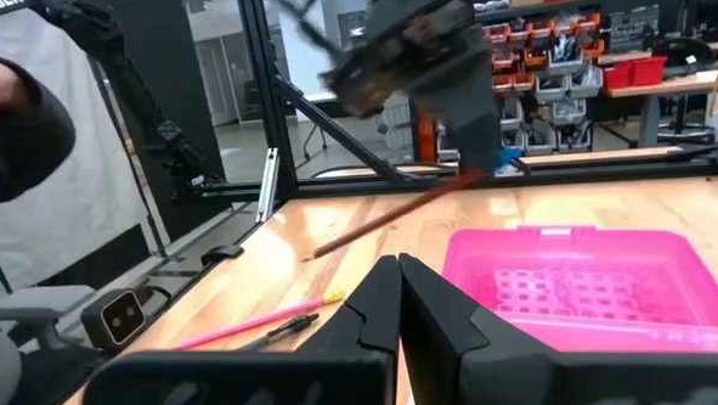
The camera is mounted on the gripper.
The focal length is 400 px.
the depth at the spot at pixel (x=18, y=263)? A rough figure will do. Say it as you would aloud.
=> One hundred seventy-three centimetres
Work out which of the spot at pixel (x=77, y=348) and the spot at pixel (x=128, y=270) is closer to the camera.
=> The spot at pixel (x=77, y=348)
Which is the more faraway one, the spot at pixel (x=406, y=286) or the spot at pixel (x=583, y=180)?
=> The spot at pixel (x=583, y=180)
